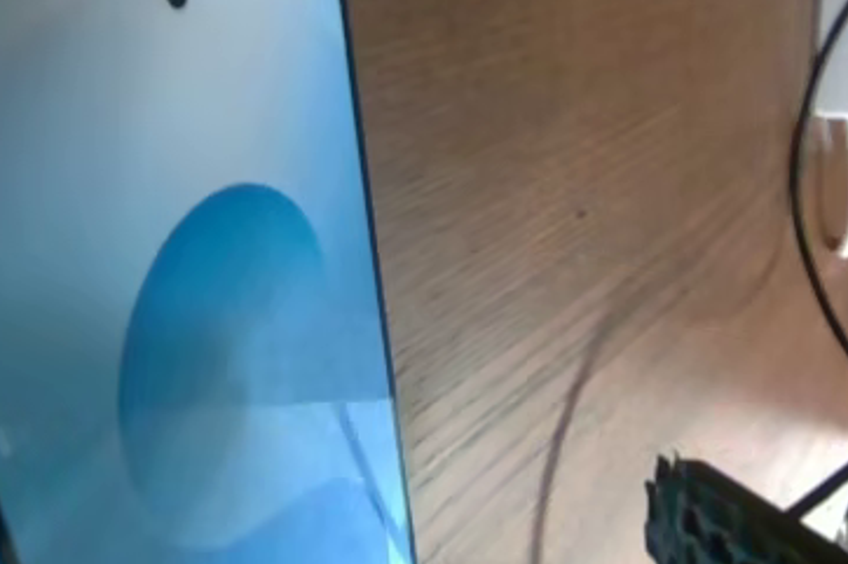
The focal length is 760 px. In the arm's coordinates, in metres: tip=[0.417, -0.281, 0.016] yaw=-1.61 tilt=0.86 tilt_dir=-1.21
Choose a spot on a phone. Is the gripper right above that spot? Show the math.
Phone: pixel (87, 118)
Going straight down, the gripper lands at: (288, 454)
Error right in the picture ~ -0.028 m
Error up in the picture ~ 0.046 m
Picture right, in the arm's axes = (cos(yaw), sin(yaw)) = (cos(-1.61), sin(-1.61)) = (-0.039, -0.999)
Picture up, in the arm's axes = (-sin(yaw), cos(yaw)) = (0.999, -0.039)
Move = error right * picture right + error up * picture up = -0.028 * (-0.039, -0.999) + 0.046 * (0.999, -0.039) = (0.047, 0.026) m
Target = tip + move = (0.417, -0.281) + (0.047, 0.026) = (0.464, -0.255) m
Length of the move = sqrt(0.047**2 + 0.026**2) = 0.054 m
Lined up (within 0.02 m)? 0.054 >= 0.02, so no
